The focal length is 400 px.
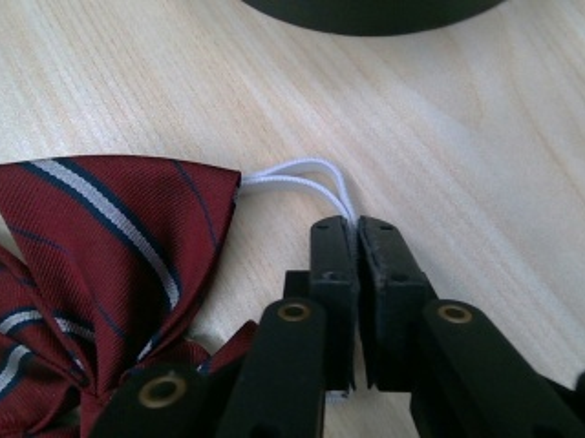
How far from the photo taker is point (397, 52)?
4.83 inches

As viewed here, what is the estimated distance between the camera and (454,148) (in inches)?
4.57

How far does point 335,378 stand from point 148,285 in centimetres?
5.3

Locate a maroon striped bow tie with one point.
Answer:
(95, 265)

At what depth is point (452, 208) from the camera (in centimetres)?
11.3

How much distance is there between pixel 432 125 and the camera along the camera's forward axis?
4.64 inches

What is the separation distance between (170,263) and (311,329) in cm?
5.5

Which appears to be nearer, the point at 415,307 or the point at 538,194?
the point at 415,307

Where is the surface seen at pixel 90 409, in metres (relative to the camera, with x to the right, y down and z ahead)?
(-0.046, 0.044, 0.093)

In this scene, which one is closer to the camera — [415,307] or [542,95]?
[415,307]

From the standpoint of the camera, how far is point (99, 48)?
132 mm

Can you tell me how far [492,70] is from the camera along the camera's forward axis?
119 mm

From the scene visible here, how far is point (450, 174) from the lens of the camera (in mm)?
115

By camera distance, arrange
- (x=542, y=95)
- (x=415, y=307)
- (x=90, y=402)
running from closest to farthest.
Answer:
1. (x=415, y=307)
2. (x=90, y=402)
3. (x=542, y=95)

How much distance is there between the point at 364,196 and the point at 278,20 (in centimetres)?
6.3

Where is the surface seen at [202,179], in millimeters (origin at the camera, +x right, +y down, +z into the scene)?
(-23, -10, 101)

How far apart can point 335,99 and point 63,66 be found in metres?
0.089

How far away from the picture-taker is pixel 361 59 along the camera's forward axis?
4.85 inches
